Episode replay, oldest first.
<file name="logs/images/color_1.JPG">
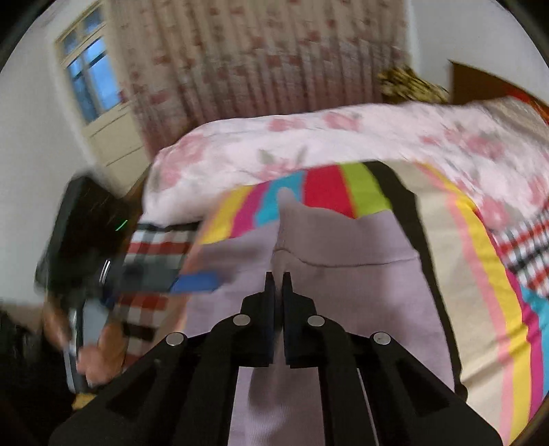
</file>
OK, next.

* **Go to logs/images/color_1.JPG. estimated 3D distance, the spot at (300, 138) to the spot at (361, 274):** 47.7 cm
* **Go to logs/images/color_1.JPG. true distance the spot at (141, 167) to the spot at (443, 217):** 227.2 cm
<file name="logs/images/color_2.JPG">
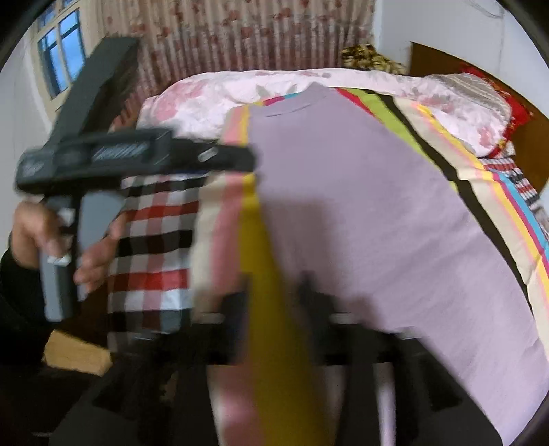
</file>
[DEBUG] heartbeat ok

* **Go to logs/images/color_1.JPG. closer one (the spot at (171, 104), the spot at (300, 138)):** the spot at (300, 138)
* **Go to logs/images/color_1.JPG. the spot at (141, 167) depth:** 176.1 cm
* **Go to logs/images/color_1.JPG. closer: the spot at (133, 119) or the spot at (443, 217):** the spot at (443, 217)
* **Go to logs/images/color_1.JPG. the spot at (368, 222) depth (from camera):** 22.0 cm
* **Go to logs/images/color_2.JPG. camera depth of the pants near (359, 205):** 16.1 cm
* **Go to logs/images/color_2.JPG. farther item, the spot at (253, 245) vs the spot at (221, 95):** the spot at (221, 95)
